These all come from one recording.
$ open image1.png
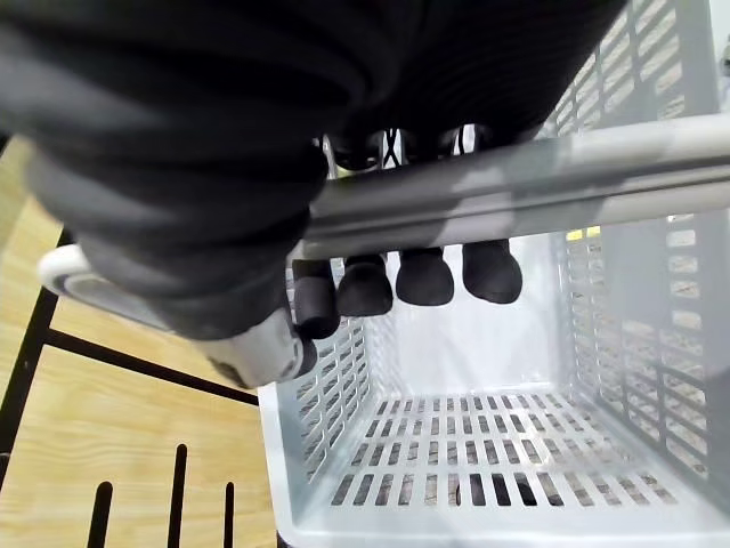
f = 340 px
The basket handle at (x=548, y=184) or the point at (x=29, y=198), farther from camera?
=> The point at (x=29, y=198) is further.
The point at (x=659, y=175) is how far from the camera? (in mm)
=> Depth: 77 millimeters.
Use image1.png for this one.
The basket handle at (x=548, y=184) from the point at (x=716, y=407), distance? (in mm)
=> It's about 197 millimeters.
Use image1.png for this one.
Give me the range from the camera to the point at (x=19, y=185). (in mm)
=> I'd estimate 374 millimeters.
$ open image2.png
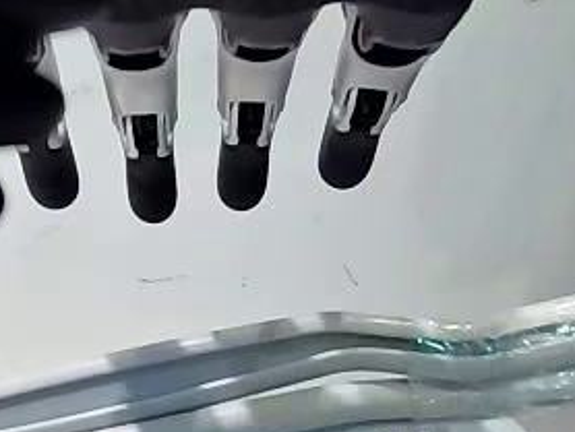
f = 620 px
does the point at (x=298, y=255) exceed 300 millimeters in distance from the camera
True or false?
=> true
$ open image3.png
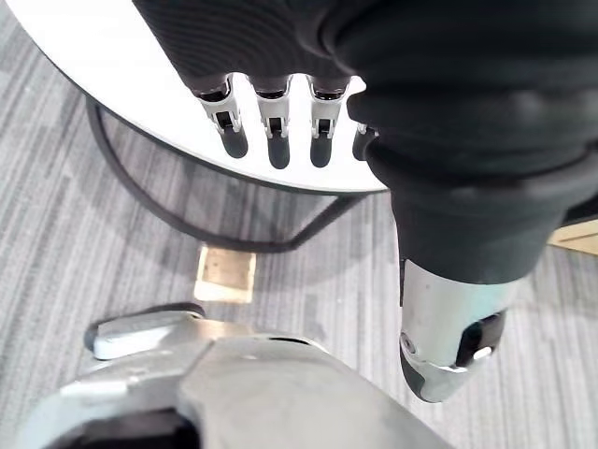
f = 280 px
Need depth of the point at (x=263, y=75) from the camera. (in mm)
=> Around 93 millimeters.
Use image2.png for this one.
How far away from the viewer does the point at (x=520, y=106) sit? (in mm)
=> About 698 millimeters.
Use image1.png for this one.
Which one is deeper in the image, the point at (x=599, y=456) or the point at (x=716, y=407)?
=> The more distant is the point at (x=599, y=456).
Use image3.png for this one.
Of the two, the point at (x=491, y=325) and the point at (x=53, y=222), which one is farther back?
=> The point at (x=53, y=222) sits farther back.
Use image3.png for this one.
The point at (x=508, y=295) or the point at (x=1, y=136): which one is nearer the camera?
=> The point at (x=508, y=295), I think.
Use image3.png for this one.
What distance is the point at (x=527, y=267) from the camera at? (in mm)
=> 76 millimeters or so.
